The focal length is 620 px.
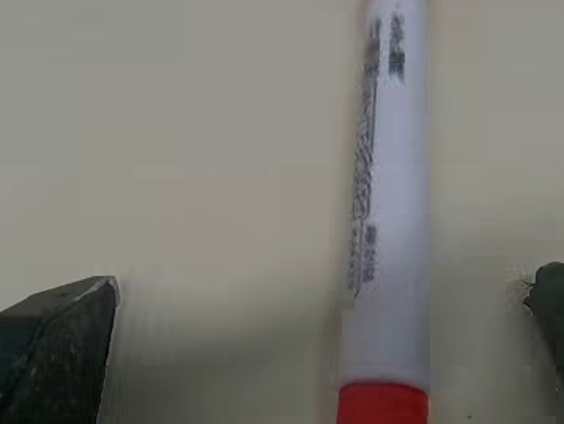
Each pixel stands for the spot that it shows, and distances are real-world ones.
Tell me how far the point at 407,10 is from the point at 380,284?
6.1cm

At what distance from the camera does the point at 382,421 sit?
82 mm

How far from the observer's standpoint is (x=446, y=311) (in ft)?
0.338

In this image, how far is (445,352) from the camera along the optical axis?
9.9 cm

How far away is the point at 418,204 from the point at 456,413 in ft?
0.111

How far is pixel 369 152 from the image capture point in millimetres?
109

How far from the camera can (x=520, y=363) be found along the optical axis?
9.8 centimetres

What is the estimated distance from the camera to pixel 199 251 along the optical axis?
0.110 m

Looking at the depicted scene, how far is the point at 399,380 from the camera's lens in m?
0.086

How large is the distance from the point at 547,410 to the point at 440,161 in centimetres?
4.9

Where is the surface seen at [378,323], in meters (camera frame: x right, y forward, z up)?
(0.014, 0.090, -0.016)

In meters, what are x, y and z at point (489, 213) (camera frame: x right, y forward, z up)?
(0.037, 0.112, 0.000)

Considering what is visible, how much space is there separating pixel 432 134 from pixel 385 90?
0.015 meters

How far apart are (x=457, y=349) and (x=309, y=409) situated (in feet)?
0.085

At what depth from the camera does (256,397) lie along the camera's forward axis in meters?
0.096

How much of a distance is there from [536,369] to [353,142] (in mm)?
53

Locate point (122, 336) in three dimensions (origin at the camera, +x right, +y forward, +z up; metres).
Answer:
(-0.026, 0.101, -0.021)

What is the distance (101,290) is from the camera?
0.302 feet
